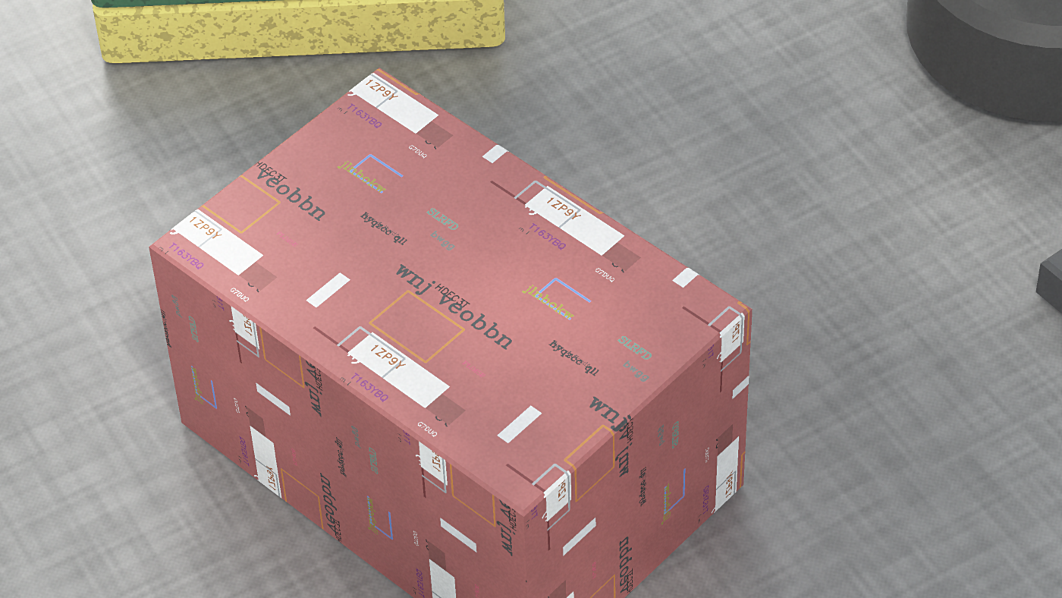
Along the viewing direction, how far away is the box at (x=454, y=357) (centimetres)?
65.1
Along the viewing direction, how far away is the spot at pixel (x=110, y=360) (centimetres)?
73.9
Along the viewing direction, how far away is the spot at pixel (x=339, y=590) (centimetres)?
69.3
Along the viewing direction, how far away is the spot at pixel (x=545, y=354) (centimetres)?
65.1
